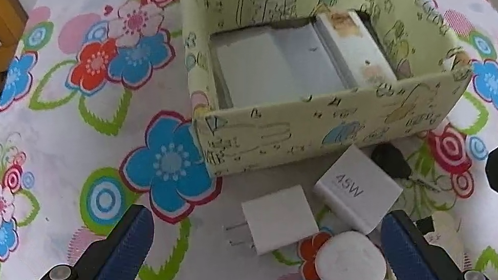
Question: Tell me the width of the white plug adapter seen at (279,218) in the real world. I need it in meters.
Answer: 0.045 m.

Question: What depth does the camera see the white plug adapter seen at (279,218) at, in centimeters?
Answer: 21.2 cm.

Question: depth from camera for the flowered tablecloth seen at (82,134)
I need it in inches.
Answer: 10.1 in.

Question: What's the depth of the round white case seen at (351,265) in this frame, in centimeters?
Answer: 20.1 cm.

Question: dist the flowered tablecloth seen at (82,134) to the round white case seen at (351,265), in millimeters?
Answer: 254 mm.

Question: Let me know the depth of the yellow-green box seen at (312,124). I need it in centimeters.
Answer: 18.9 cm.

